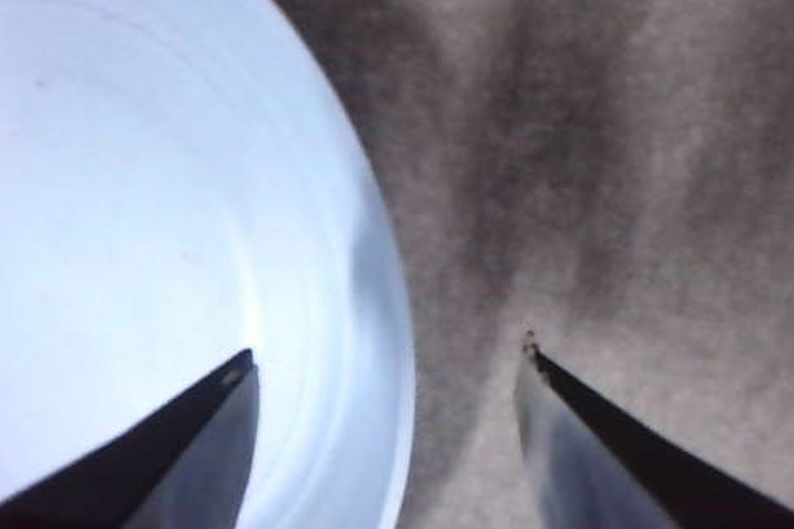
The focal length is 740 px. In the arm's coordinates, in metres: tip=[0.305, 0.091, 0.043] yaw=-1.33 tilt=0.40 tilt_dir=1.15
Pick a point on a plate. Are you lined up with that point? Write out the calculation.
Plate: pixel (114, 185)
Going straight down, the gripper lands at: (416, 378)
Error right in the picture ≈ -0.079 m
Error up in the picture ≈ 0.031 m
Picture right, in the arm's axes = (cos(yaw), sin(yaw)) = (cos(-1.33), sin(-1.33)) = (0.238, -0.971)
Picture up, in the arm's axes = (-sin(yaw), cos(yaw)) = (0.971, 0.238)
Move = error right × picture right + error up × picture up = -0.079 × (0.238, -0.971) + 0.031 × (0.971, 0.238) = (0.011, 0.084) m
Goal = tip + move = (0.305, 0.091) + (0.011, 0.084) = (0.316, 0.175) m
Distance to move = √(0.011² + 0.084²) = 0.085 m
Lined up (within 0.02 m)? 0.085 ≥ 0.02, so no
